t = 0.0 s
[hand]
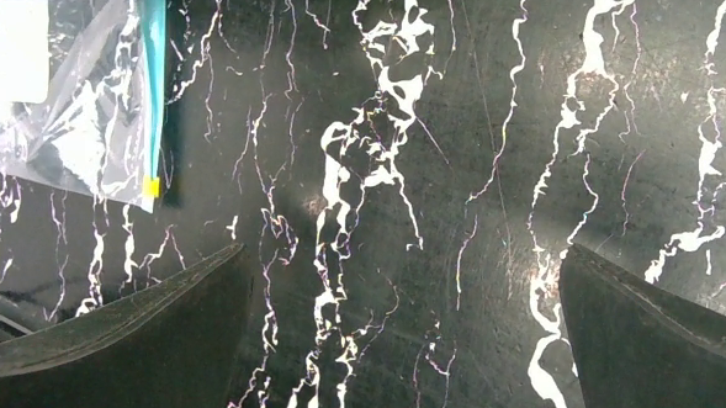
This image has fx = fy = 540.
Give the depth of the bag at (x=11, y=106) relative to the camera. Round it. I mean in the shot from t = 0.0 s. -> about 44 centimetres
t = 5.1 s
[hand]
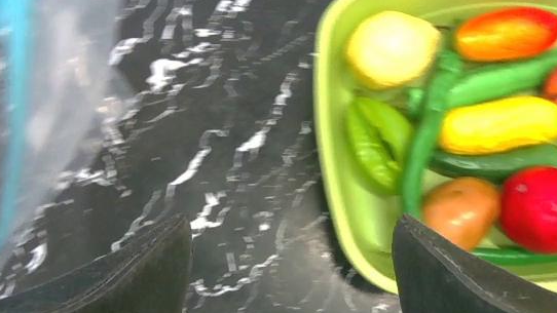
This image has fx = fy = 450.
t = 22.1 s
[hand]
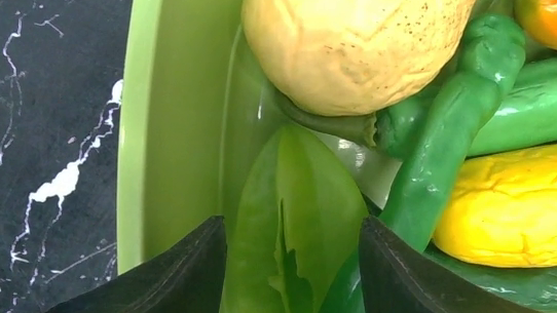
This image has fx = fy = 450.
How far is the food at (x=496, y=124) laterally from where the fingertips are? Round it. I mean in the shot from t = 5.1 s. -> right 19 centimetres
